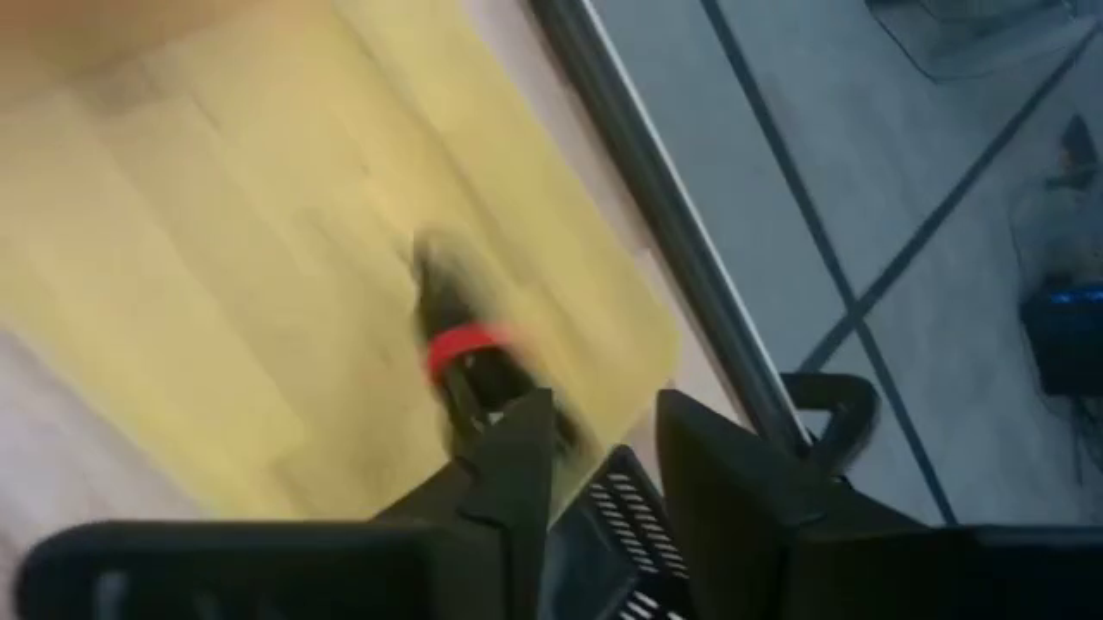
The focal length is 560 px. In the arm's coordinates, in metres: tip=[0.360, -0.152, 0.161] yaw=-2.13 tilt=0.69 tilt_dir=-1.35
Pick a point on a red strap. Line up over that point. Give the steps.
Red strap: at (473, 336)
Going straight down, the gripper lands at: (386, 384)
Offset right in the picture ≈ 0.043 m
Offset up in the picture ≈ 0.023 m
Picture right, in the arm's axes = (cos(yaw), sin(yaw)) = (cos(-2.13), sin(-2.13)) = (-0.531, -0.848)
Picture up, in the arm's axes = (-sin(yaw), cos(yaw)) = (0.848, -0.531)
Move = offset right * picture right + offset up * picture up = 0.043 * (-0.531, -0.848) + 0.023 * (0.848, -0.531) = (-0.003, -0.049) m
New position = tip + move = (0.360, -0.152) + (-0.003, -0.049) = (0.357, -0.201) m
Length of the move = sqrt((-0.003)^2 + (-0.049)^2) = 0.049 m
Lined up before the move (within 0.02 m)? 0.049 >= 0.02, so no
